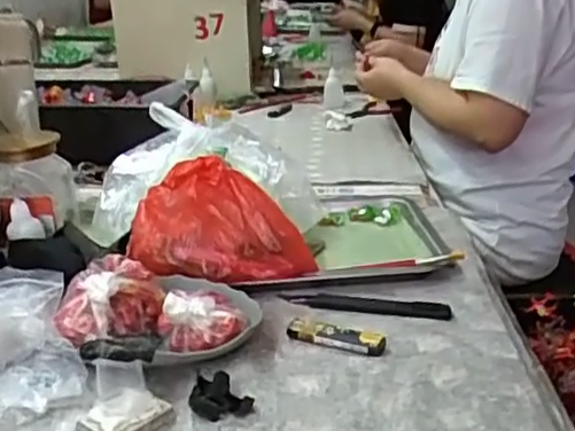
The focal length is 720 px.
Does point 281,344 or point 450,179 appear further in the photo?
point 450,179

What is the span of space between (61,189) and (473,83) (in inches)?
22.70

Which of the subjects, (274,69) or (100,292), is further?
(274,69)

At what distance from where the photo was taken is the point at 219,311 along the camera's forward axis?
0.555 metres

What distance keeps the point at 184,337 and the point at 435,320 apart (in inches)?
8.03

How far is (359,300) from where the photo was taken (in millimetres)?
627

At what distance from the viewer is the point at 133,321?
1.842ft

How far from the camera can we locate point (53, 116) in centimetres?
103.7

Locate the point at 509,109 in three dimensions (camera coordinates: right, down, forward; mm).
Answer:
(311, -149, 1001)

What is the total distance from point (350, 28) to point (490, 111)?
1.466 m

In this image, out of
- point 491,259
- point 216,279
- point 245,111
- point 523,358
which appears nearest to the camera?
point 523,358

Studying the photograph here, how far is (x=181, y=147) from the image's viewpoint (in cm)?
77.0

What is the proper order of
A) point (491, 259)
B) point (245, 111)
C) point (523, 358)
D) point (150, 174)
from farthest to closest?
point (245, 111) → point (491, 259) → point (150, 174) → point (523, 358)

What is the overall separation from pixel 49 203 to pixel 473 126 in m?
0.603

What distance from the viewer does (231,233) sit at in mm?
634

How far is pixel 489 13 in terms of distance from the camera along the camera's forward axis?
97.9cm

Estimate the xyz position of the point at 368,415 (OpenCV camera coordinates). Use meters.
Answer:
(0.055, 0.134, 0.481)

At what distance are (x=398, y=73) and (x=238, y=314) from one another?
0.742 meters

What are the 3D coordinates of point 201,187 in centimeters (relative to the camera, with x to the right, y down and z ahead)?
(-7.4, -2.4, 62.3)

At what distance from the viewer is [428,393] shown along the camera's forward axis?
49.9 centimetres

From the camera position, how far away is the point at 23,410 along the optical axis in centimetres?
49.5

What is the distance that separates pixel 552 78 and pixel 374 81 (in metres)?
0.290

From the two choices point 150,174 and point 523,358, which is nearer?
point 523,358
